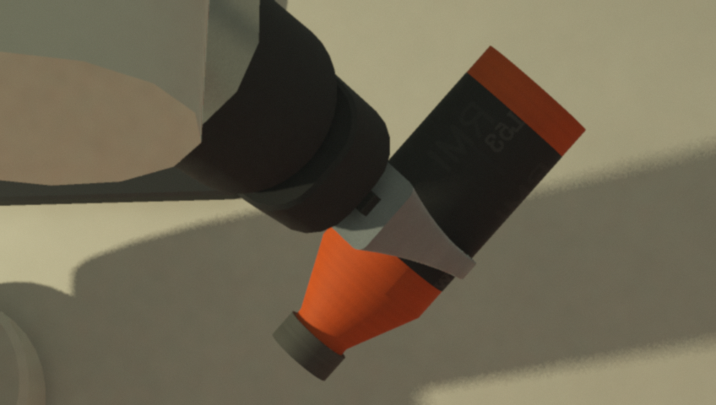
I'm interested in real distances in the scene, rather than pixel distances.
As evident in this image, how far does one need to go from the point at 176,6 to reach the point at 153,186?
2.099ft

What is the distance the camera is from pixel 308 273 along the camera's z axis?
1201 millimetres

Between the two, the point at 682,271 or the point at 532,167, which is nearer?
the point at 532,167

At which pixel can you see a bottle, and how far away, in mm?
(459, 190), 868 mm

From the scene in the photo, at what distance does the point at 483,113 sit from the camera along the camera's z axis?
34.16 inches

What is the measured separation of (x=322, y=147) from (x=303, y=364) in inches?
6.76

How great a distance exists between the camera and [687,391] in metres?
1.130

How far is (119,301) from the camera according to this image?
48.05 inches

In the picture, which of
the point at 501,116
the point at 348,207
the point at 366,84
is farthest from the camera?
the point at 366,84

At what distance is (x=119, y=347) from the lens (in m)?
1.211

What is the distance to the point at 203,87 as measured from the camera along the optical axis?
24.32 inches

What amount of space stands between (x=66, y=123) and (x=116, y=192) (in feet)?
2.064

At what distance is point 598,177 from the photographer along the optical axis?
1183 millimetres

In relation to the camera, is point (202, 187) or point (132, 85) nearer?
point (132, 85)

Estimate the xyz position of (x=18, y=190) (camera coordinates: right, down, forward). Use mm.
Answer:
(-200, -7, 1246)

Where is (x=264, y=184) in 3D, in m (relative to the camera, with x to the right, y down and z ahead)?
(-0.032, -0.006, 0.735)

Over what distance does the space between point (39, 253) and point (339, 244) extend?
0.406 metres

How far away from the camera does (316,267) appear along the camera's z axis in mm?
890
